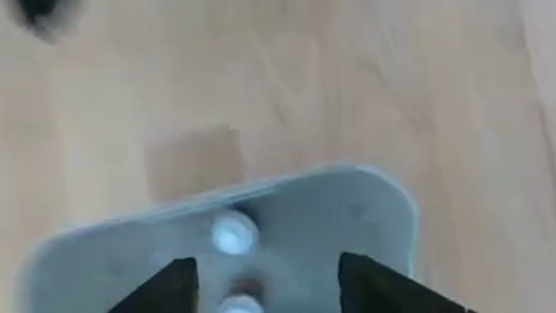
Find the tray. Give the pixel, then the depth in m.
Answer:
[362, 203], 0.217 m

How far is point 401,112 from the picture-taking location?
221 mm

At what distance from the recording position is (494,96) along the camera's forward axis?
221 mm

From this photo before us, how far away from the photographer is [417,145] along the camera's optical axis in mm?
221

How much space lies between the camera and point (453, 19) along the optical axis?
8.76 inches

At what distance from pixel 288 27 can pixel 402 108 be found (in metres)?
0.065

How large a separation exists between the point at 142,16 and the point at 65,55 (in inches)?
1.73

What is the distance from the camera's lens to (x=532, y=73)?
0.221 m

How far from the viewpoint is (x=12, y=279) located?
221 millimetres

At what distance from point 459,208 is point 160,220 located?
137 mm

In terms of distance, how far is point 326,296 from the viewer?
0.215 meters

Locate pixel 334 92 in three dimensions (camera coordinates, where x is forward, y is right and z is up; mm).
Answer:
(222, 25, 29)

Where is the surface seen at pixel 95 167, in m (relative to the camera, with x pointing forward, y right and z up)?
(0.223, -0.091, -0.005)

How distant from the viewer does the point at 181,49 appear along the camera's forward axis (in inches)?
8.83

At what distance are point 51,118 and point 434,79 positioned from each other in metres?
0.184
